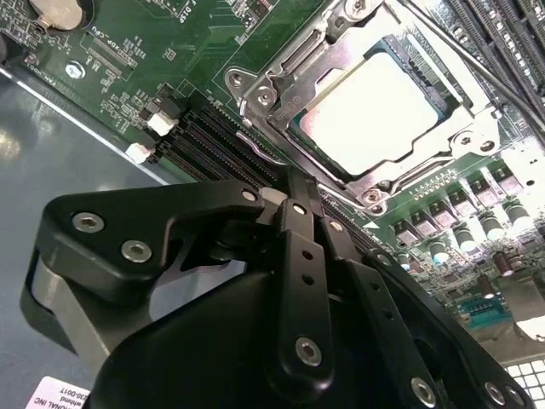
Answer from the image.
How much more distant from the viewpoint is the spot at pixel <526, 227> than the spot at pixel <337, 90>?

about 3.1 cm

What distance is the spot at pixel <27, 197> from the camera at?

about 12.3 cm

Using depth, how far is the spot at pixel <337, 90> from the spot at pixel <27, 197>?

about 12.2 cm

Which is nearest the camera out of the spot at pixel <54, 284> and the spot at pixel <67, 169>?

the spot at pixel <54, 284>

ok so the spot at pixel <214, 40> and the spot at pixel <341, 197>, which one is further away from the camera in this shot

the spot at pixel <341, 197>

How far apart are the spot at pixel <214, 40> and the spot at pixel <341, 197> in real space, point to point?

about 9.2 cm

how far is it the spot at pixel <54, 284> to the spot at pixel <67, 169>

about 8.6 cm

